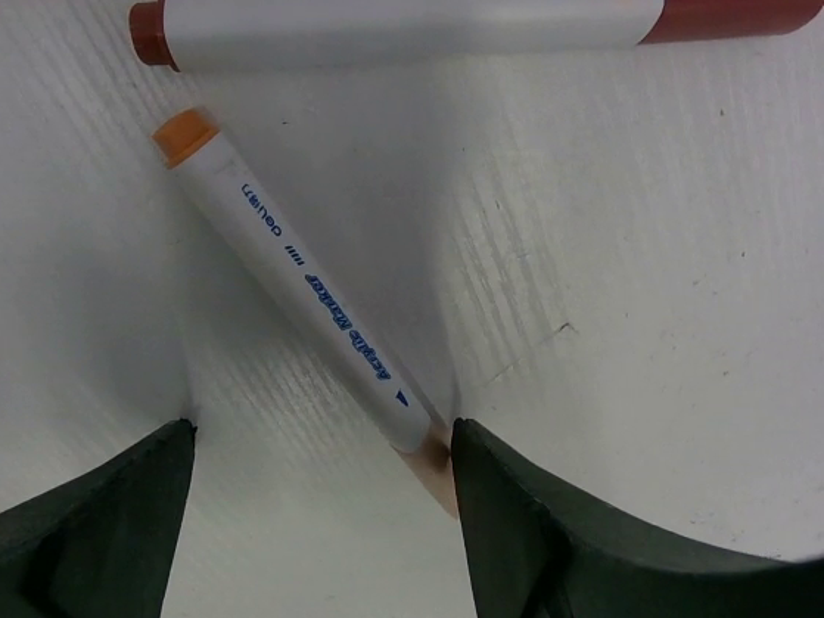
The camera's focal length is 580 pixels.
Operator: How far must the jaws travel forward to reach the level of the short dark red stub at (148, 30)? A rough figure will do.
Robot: About 25 mm along the axis.
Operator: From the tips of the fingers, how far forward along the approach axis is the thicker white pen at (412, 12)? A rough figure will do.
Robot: 34 mm from the fingertips.
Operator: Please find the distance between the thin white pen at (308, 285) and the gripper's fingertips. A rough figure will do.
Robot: Close to 43 mm.
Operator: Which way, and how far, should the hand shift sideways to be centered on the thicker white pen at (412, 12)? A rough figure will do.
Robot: It comes to 18 mm right.
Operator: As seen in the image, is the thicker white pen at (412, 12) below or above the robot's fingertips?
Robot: In the image, the thicker white pen at (412, 12) is above the robot's fingertips.
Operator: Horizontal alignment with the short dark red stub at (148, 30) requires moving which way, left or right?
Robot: left
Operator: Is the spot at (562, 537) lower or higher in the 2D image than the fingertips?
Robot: The spot at (562, 537) is lower in the 2D image.
